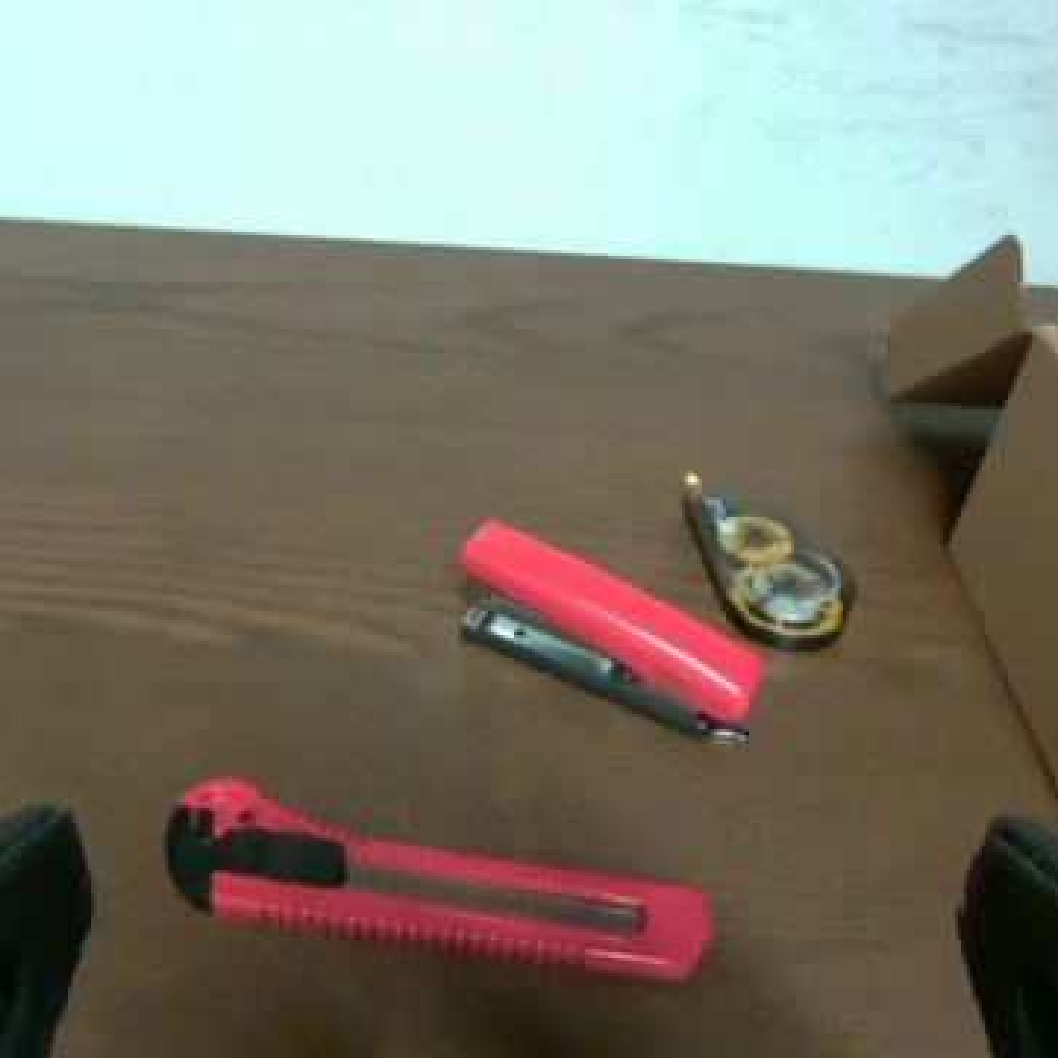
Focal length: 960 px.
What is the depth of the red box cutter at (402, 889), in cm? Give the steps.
True span: about 14.1 cm
Endpoints: (169, 833), (695, 960)
Span in the image = sqrt((695 - 169)^2 + (960 - 833)^2) = 541 px
Distance = focal length * true span / span in the image = 960 * 14.1 / 541 = 25.0 cm
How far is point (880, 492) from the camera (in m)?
0.41
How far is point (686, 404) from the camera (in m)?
0.46
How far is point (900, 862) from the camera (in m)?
0.27
